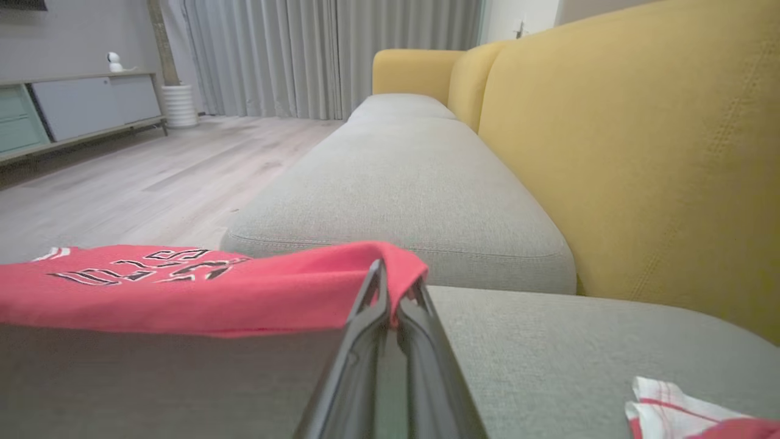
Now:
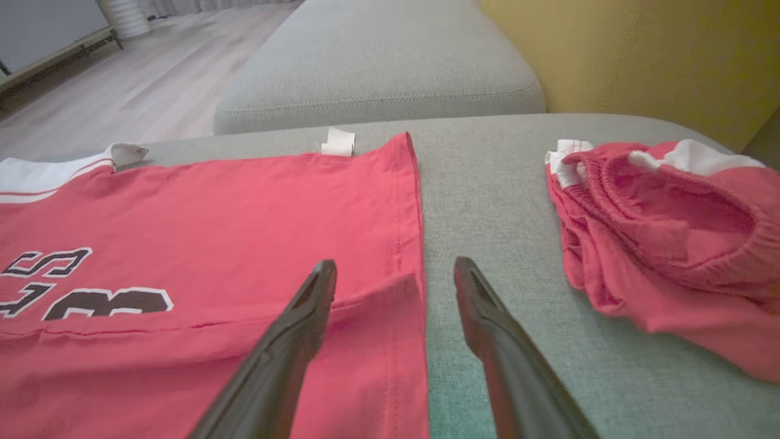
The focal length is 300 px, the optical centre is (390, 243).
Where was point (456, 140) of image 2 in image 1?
[499, 345]
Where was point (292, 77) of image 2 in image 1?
[313, 211]
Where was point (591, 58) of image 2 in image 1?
[627, 234]
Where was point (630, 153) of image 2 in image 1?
out of view
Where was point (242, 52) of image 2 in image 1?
[273, 156]
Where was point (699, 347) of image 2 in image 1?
out of view
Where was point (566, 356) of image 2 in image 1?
out of view
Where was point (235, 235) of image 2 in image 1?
out of view
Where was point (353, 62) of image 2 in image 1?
[377, 204]
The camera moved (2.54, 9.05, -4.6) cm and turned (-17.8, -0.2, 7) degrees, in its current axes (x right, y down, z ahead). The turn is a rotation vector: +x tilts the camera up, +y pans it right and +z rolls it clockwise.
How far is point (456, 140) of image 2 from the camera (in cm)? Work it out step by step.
In image 1: (499, 345)
Lens distortion: small
Without the rotation = (499, 345) rotated by (17.8, 0.2, -7) degrees = (501, 235)
Parallax in y = 235 − 140 = 95 px
Pixels from centre = 235 − 243 = -8 px
Depth = (focal length × move down − pixels from centre × move ahead) ÷ parallax = (300 × 9.05 − (-8) × (-4.6)) ÷ 95 = (2715 − 36.8) ÷ 95 = 2678.2 ÷ 95 = 28.2 cm
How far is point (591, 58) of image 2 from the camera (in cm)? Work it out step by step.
In image 1: (627, 234)
Lens distortion: small
Without the rotation = (627, 234) rotated by (17.8, 0.2, -7) degrees = (638, 104)
Parallax in x = 638 − 591 = 47 px
Pixels from centre = 638 − 390 = 248 px
Depth = (focal length × move right − pixels from centre × move ahead) ÷ parallax = (300 × 2.54 − 248 × (-4.6)) ÷ 47 = (762 − (-1140.8)) ÷ 47 = 1902.8 ÷ 47 = 40.5 cm
